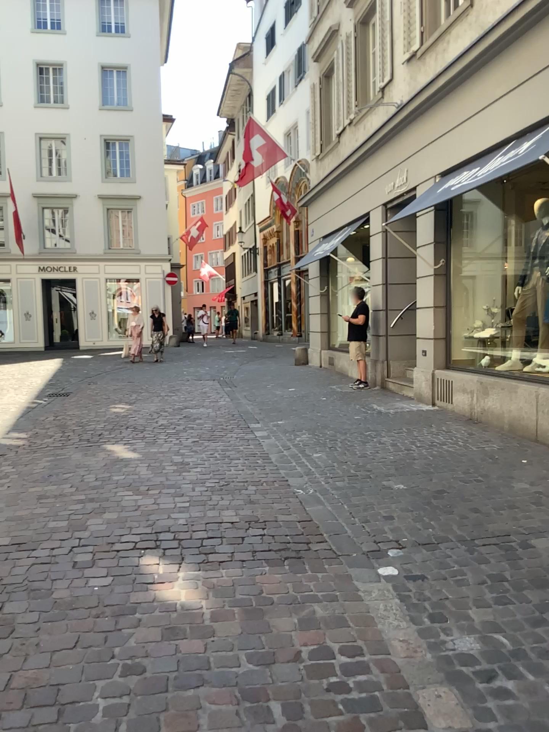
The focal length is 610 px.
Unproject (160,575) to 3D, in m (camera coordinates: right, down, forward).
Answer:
(-0.57, 1.04, 3.00)

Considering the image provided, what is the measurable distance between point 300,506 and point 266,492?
0.40 meters

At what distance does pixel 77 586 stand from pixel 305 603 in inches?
42.8

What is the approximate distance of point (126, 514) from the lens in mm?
3867

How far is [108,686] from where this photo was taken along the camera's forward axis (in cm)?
212

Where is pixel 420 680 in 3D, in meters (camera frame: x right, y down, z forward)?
(0.52, 1.13, 2.17)

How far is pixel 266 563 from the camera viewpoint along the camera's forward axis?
316cm

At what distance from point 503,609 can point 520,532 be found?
96 cm

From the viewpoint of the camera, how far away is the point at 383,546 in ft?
11.2

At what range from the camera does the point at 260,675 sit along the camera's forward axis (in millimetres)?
2182

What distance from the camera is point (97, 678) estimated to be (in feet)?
7.11

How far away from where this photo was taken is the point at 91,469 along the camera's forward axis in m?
4.89

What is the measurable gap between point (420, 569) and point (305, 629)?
33.8 inches

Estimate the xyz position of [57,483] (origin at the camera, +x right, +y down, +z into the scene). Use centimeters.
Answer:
(-162, 88, 451)

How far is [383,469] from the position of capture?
195 inches

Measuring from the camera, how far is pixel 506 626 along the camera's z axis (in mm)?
2531
